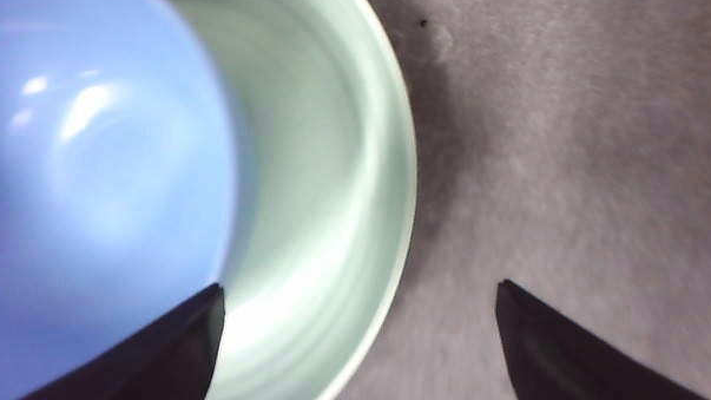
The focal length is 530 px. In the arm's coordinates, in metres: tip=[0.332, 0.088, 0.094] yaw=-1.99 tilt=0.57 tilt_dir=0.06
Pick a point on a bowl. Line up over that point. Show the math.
Bowl: pixel (78, 162)
Spot straight below the gripper: (397, 285)
Error right in the picture ≈ -0.133 m
Error up in the picture ≈ 0.044 m
Picture right, in the arm's axes = (cos(yaw), sin(yaw)) = (cos(-1.99), sin(-1.99)) = (-0.407, -0.913)
Picture up, in the arm's axes = (-sin(yaw), cos(yaw)) = (0.913, -0.407)
Move = error right * picture right + error up * picture up = -0.133 * (-0.407, -0.913) + 0.044 * (0.913, -0.407) = (0.094, 0.104) m
Goal = tip + move = (0.332, 0.088) + (0.094, 0.104) = (0.426, 0.192) m
Length of the move = sqrt(0.094^2 + 0.104^2) = 0.140 m
Lined up to begin with (within 0.02 m)? 0.140 >= 0.02, so no
